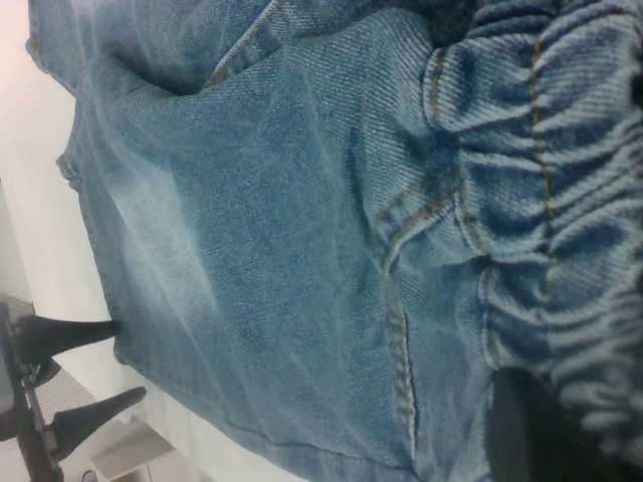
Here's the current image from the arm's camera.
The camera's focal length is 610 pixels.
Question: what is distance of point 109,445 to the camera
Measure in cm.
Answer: 316.0 cm

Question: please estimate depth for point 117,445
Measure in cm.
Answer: 314.8 cm

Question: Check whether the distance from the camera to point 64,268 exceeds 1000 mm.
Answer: No

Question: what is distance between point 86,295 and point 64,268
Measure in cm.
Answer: 7.1 cm

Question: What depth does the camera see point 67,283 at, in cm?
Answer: 65.1 cm

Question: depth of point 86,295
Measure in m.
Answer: 0.590 m

